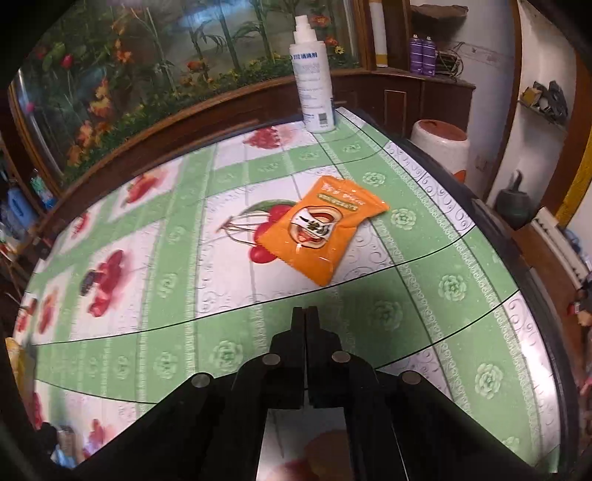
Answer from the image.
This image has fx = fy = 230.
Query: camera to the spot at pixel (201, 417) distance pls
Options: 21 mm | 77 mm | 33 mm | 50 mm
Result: 50 mm
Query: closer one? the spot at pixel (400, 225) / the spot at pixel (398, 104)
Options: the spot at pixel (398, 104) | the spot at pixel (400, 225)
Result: the spot at pixel (400, 225)
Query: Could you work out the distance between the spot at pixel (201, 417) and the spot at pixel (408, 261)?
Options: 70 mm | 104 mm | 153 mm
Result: 153 mm
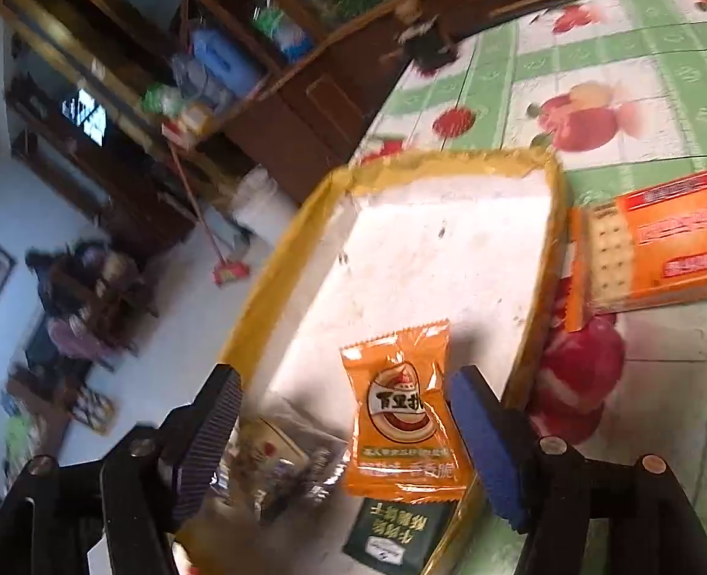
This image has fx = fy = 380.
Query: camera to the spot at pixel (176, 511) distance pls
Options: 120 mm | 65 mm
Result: 65 mm
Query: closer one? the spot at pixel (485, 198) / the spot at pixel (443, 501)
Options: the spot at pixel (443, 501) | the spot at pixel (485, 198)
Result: the spot at pixel (443, 501)
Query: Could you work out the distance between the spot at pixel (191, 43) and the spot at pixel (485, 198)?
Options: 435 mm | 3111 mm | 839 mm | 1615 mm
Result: 1615 mm
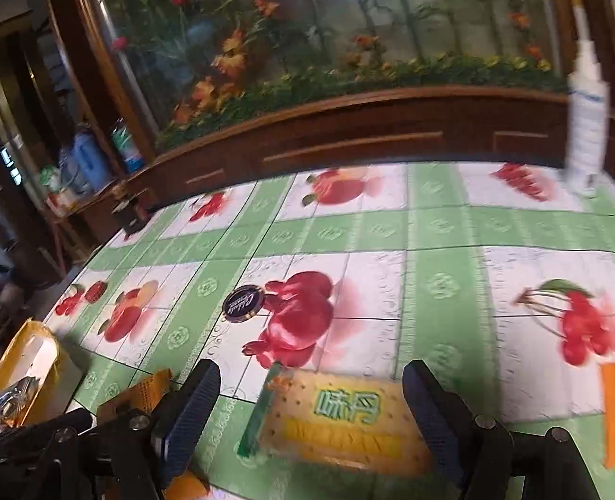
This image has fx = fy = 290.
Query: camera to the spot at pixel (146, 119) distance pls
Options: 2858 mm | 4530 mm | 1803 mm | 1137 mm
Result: 1137 mm
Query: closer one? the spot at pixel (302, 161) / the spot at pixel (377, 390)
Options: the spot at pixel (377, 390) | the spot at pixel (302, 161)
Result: the spot at pixel (377, 390)
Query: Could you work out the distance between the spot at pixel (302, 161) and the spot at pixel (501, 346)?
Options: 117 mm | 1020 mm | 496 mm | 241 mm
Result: 1020 mm
